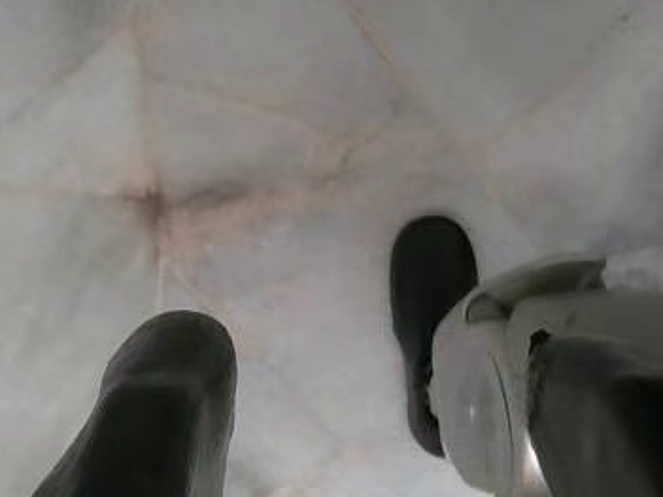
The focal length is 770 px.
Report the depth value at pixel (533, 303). 316 mm
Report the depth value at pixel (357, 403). 641 mm
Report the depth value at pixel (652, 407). 75 mm
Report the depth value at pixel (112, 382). 79 mm
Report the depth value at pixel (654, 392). 77 mm
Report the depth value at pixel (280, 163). 623 mm
